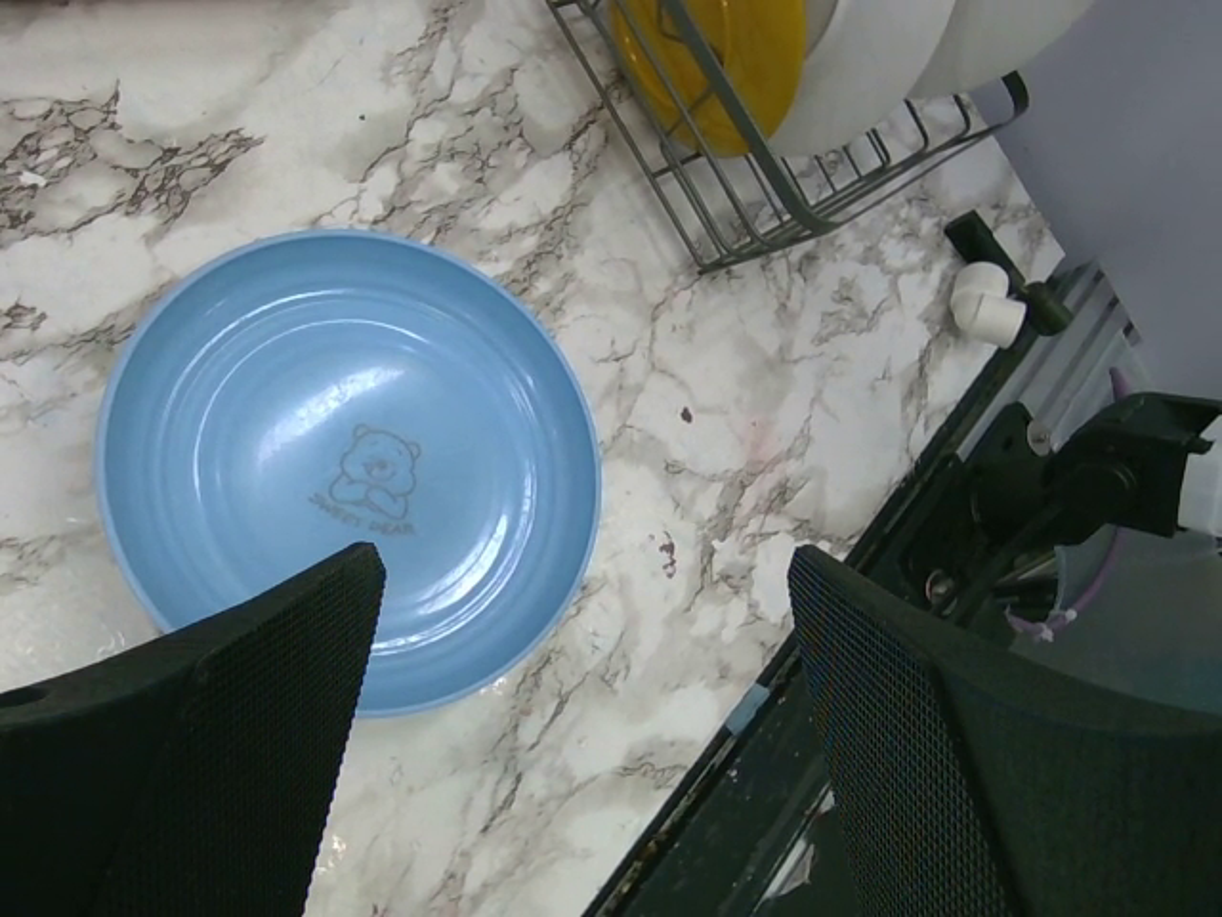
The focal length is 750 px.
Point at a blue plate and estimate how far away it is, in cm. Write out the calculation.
Position in the image: (333, 390)
Opposite edges: (120, 362), (587, 562)
Size in pixels = sqrt((587 - 120)**2 + (562 - 362)**2) = 508 px
Real size ~ 19.7 cm
Distance = focal length * real size / size in pixels = 750 * 19.7 / 508 = 29.1 cm
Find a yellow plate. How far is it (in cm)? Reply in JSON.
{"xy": [757, 37], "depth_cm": 35.8}
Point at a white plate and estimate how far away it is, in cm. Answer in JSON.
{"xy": [875, 46], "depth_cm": 35.6}
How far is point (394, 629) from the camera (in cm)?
31.0
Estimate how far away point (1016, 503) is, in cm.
49.6
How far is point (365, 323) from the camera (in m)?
0.33
